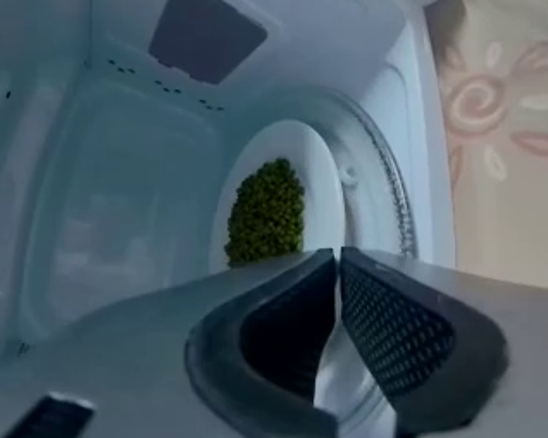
### How far is the surface at column 385, row 35 to the surface at column 505, row 73?
0.080 m.

### How far are the surface at column 531, row 228 and the surface at column 362, row 166 from each other?
0.096 m.

### Please report the distance between the lens and the surface at column 505, row 73.
0.097 m.

### From the camera's point of view, which is nearer: the surface at column 192, row 43 or the surface at column 467, row 209?
The surface at column 467, row 209.

### What's the distance to the surface at column 531, row 228 from the camera position?
0.095 m.

### Not the pixel distance, the real one: how far is the surface at column 192, row 43 from the surface at column 467, row 209?
0.222 m.

### So how far away from us is the surface at column 385, row 35 in this picture?
0.114 m.

